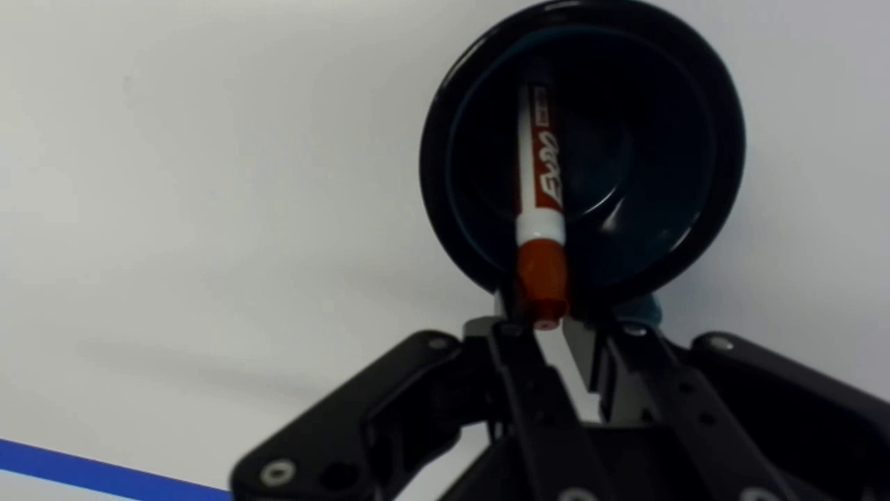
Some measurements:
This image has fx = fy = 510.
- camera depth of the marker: 160 mm.
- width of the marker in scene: 15 mm.
